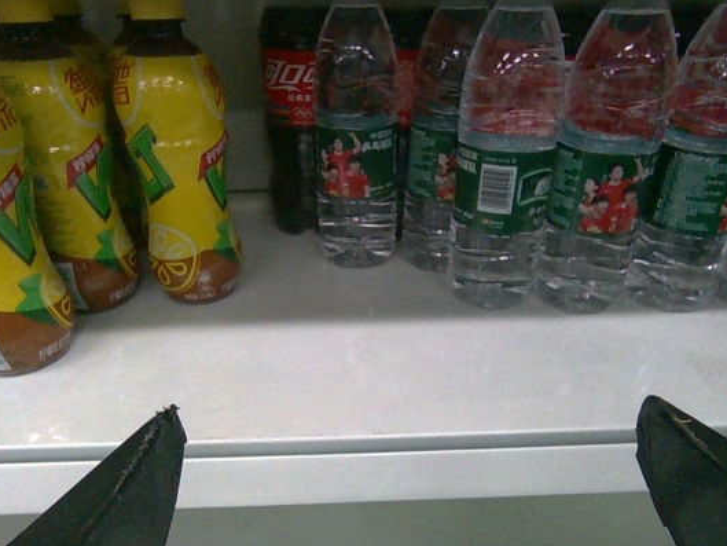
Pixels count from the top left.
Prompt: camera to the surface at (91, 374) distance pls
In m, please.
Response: 0.329

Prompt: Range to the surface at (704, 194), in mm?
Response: 351

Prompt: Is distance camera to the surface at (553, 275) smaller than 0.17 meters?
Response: No.

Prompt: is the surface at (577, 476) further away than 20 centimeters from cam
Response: Yes.

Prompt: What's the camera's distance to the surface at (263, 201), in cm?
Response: 57.1

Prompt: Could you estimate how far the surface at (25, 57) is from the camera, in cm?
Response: 32.1

